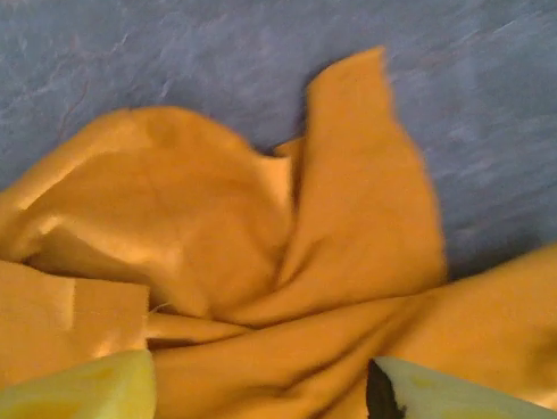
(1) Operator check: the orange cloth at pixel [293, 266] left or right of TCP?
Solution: Right.
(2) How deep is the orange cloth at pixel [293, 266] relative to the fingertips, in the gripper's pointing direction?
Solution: ~11.0 centimetres.
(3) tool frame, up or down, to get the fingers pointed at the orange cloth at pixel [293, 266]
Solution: Down.
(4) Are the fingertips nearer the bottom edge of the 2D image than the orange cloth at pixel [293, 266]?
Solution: Yes.
